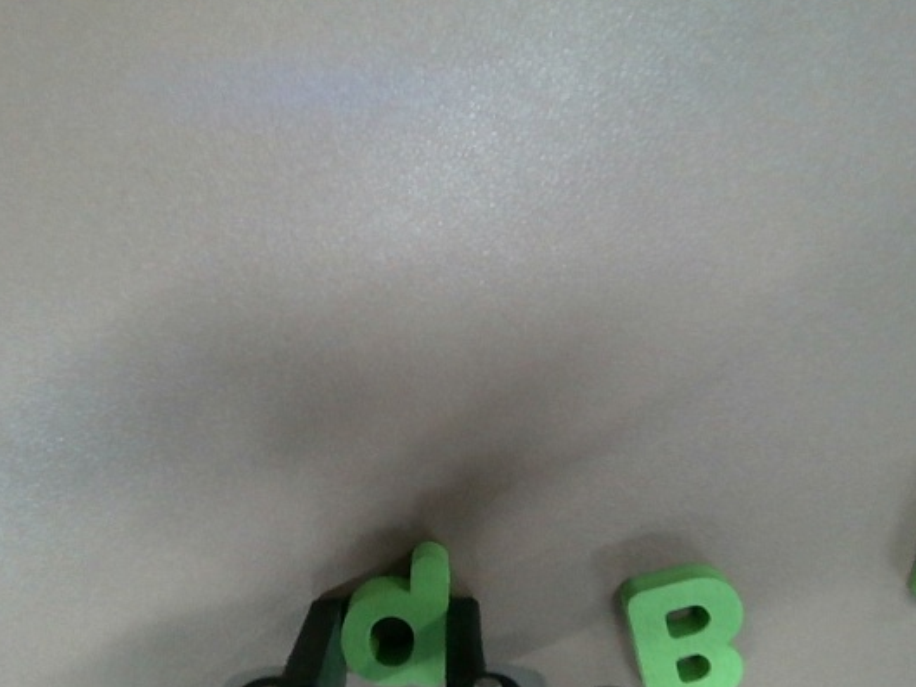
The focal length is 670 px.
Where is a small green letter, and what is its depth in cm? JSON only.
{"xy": [683, 609], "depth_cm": 15.4}
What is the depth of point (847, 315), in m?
0.14
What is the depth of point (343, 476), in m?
0.15
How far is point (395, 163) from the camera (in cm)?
13.7
